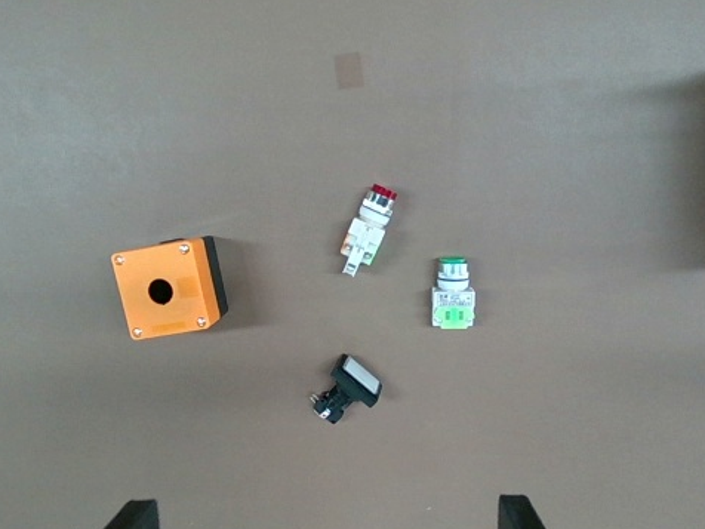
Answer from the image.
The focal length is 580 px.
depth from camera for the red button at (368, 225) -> 19.8 inches
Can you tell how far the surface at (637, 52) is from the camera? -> 19.8 inches
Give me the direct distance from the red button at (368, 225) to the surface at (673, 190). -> 11.1 inches
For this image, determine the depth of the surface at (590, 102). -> 20.1 inches
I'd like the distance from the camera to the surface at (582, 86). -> 20.0 inches
